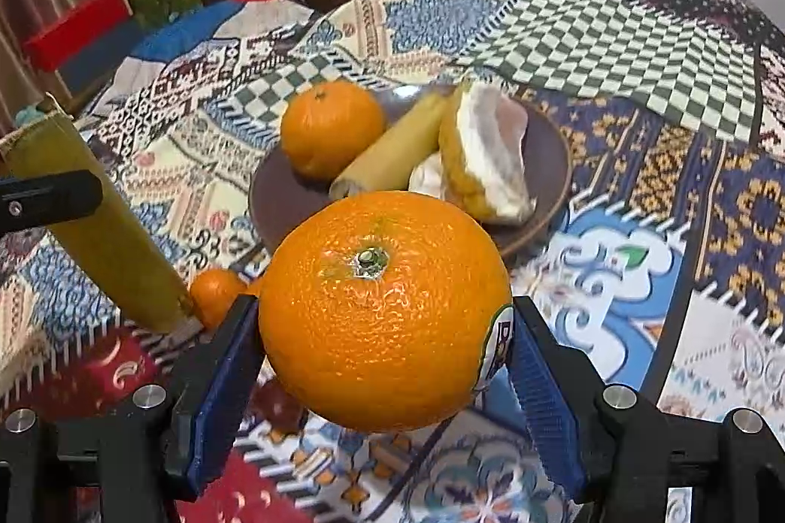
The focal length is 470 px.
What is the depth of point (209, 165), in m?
0.323
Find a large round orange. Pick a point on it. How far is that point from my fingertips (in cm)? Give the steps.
Where the fingertips would meet: pixel (384, 320), depth ~ 12.9 cm
Large round orange: pixel (386, 296), depth ~ 9.1 cm
Ahead = object depth - fingertip depth = 9.1 - 12.9 = -3.8 cm
Right of the fingertips ~ 0.0 cm
Down from the fingertips ~ -1.6 cm
Distance = sqrt(ahead**2 + right**2 + down**2) = sqrt((-3.8)**2 + 0.0**2 + (-1.6)**2) = 4.1 cm
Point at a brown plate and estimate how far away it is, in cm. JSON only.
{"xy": [282, 198], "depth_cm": 28.5}
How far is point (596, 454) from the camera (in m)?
0.061
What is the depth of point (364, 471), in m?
0.157
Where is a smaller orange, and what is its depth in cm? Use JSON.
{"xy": [215, 289], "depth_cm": 19.4}
